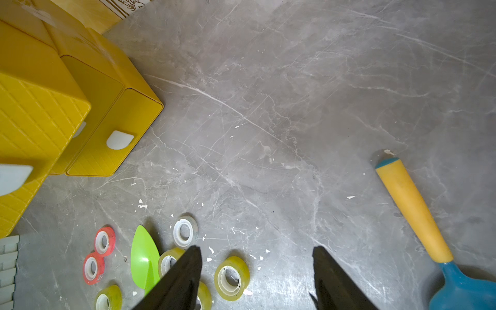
### Would it be a mistake to describe the bright green plastic trowel as being to the right of the yellow roll at (230,292) in this photo?
(A) no
(B) yes
(B)

### After rotating this photo by 360 degrees, is the bright green plastic trowel to the right or left of the yellow roll at (230,292)?
(A) left
(B) right
(A)

